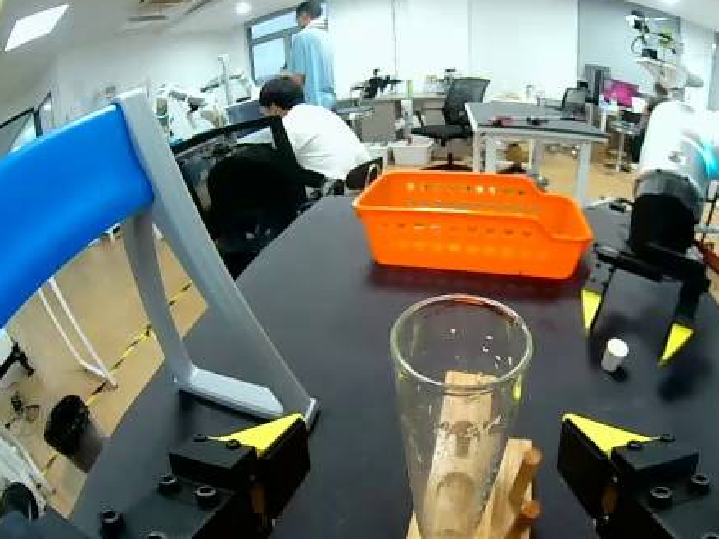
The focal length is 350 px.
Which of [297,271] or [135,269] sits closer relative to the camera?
[135,269]

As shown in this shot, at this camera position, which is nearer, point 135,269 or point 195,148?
point 135,269

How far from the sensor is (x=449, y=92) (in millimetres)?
2782

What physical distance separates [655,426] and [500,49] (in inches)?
204.22

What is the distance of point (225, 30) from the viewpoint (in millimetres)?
4685

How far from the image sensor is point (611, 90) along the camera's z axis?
11.334ft

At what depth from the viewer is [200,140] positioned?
2.977 ft

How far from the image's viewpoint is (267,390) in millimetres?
292

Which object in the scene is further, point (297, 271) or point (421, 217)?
point (297, 271)

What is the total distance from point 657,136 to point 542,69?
4.934 metres

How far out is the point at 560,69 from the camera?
372.8 centimetres

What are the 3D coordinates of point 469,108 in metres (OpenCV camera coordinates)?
(0.685, -1.093, 2.074)

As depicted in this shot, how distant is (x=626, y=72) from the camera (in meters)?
3.341

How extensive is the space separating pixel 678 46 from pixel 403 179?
2.267 m

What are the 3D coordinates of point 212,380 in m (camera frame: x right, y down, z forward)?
(-0.150, 0.104, 0.310)

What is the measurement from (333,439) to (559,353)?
0.225m

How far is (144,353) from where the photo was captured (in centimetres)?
160.8

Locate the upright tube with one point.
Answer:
(459, 359)
